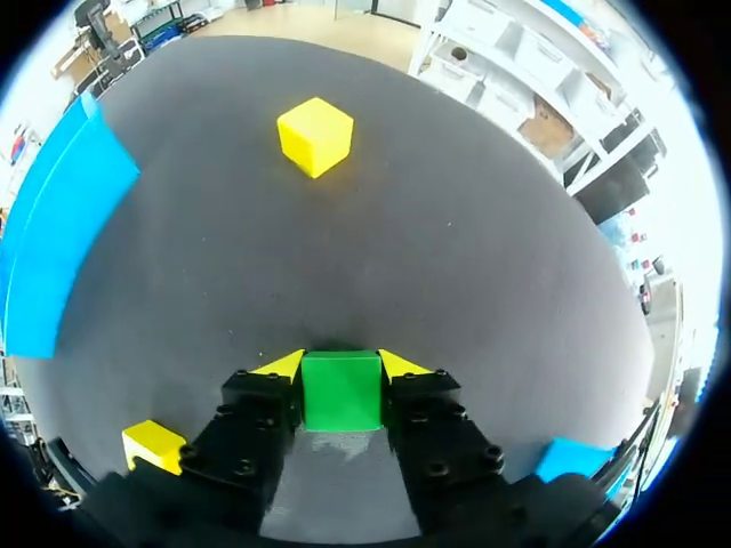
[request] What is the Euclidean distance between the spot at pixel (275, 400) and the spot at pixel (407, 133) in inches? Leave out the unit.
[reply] 6
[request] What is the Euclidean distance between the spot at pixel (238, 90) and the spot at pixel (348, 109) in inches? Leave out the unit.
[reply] 4
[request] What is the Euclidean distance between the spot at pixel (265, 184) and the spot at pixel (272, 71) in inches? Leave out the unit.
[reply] 5
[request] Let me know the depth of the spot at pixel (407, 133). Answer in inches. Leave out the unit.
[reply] 6
